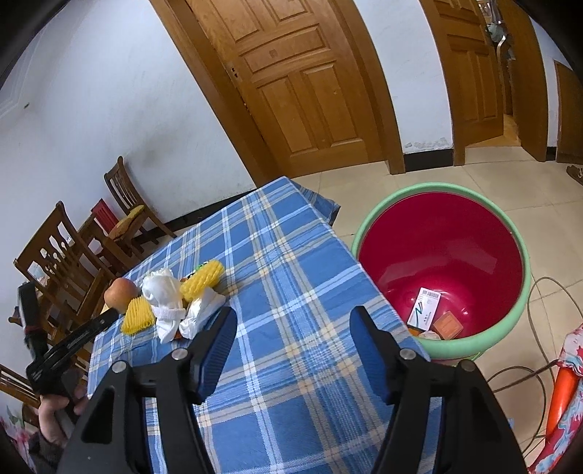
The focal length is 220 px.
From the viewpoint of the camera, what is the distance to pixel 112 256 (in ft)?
3.678

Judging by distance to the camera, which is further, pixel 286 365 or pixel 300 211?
pixel 300 211

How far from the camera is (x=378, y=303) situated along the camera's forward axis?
19.2 cm

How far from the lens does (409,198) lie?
0.295m

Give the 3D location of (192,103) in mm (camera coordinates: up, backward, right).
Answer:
(916, -1037, -603)

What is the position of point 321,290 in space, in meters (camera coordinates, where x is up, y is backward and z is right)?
(-0.038, -0.228, 0.030)

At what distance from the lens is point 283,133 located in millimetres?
1387

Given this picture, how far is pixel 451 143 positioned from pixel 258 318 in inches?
56.59

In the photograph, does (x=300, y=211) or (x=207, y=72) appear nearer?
(x=300, y=211)

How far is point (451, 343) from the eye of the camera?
0.146 metres

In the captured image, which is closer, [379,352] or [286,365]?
[379,352]

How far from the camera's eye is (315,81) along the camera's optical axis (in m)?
1.062

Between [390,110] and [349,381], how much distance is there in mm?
1258

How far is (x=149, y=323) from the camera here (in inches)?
11.33

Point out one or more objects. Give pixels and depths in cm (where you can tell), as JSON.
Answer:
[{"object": "cable", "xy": [533, 329]}, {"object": "small box", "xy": [425, 306], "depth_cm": 38.6}]

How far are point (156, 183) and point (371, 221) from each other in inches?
71.21

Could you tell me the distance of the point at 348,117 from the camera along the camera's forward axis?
120.5 cm

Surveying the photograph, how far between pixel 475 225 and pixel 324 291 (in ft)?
0.841
